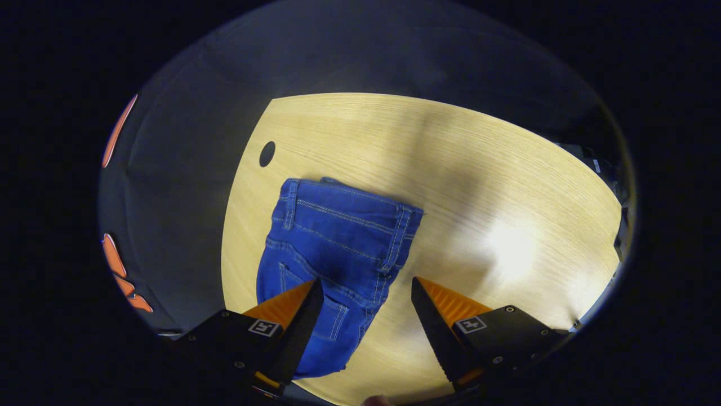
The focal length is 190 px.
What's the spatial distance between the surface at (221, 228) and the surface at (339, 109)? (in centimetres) 44.5 centimetres.
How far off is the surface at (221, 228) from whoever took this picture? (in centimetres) 37.9 centimetres.
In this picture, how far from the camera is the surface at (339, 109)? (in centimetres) 21.1 centimetres.
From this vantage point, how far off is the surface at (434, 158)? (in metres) 0.147 metres.
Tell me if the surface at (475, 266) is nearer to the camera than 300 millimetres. Yes.
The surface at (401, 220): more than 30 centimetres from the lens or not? No.
